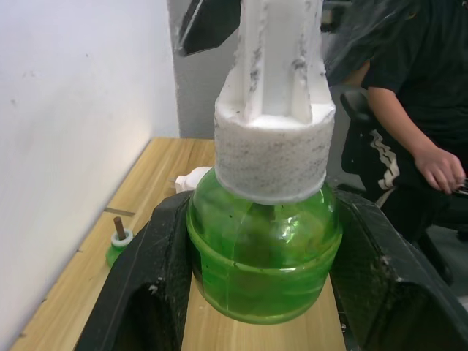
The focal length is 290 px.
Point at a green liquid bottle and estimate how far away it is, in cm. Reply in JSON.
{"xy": [262, 257], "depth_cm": 6.3}
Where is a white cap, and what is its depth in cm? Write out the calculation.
Position in the image: (275, 112)
Opposite edges: (216, 102), (332, 102)
Apparent size = 332 - 216 = 116 px
Actual size: about 2.3 cm
Depth = focal length * actual size / apparent size = 290 * 2.3 / 116 = 5.8 cm
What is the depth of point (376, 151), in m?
0.872
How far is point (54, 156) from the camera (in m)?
0.289
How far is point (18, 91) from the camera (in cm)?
24.0
